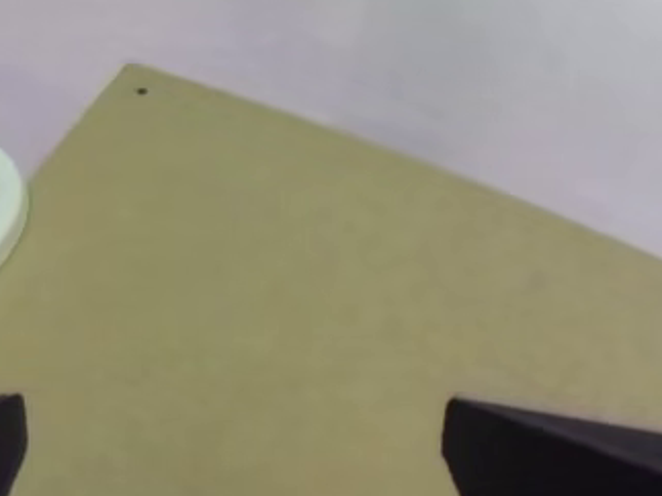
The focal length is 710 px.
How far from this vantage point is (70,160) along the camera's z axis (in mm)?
407

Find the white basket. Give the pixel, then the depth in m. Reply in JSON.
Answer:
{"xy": [5, 208], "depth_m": 0.357}

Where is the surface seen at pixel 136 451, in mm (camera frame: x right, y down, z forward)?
(-87, 94, 305)

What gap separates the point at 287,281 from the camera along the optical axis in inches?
15.25

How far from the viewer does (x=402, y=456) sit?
1.105 feet

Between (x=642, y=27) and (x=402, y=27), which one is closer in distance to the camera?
(x=642, y=27)

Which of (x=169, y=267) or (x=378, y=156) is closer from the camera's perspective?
(x=169, y=267)

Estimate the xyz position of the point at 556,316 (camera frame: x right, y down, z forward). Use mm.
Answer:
(138, 42, 416)

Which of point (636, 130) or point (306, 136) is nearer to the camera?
point (306, 136)

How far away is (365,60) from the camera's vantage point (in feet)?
1.850

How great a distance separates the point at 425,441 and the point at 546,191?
33.0 centimetres

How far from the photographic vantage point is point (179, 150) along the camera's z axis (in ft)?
1.415

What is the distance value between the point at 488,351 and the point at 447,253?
0.070 meters

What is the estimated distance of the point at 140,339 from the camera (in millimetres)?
343

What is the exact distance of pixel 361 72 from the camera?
0.573 m

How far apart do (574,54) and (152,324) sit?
0.371 metres

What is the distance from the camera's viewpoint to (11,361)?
1.038 feet

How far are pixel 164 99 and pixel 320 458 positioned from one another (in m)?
0.264
